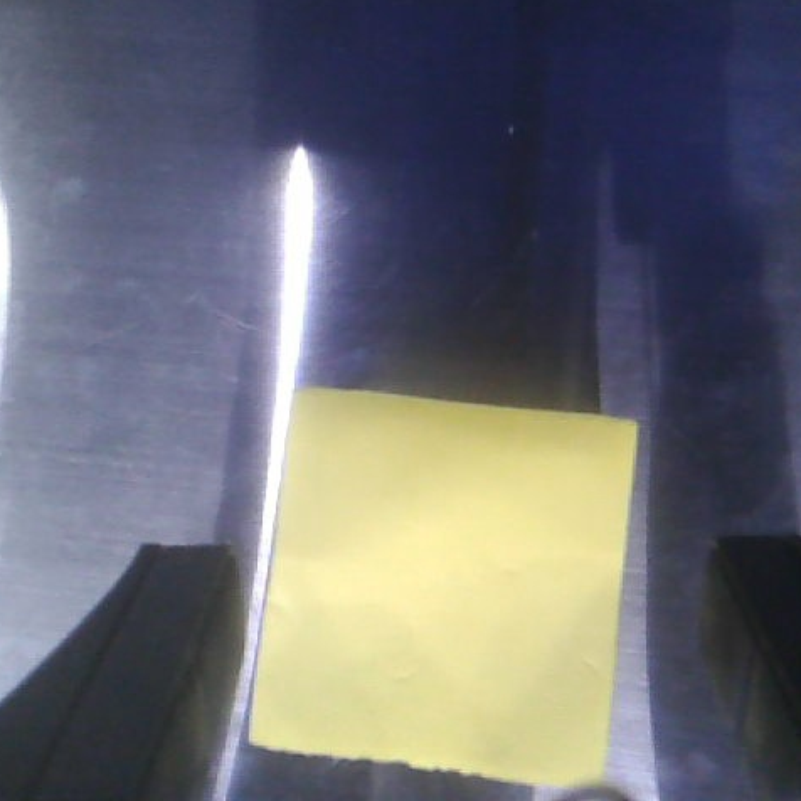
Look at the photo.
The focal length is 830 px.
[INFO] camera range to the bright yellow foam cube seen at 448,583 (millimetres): 144
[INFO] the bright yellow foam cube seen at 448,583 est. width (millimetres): 60
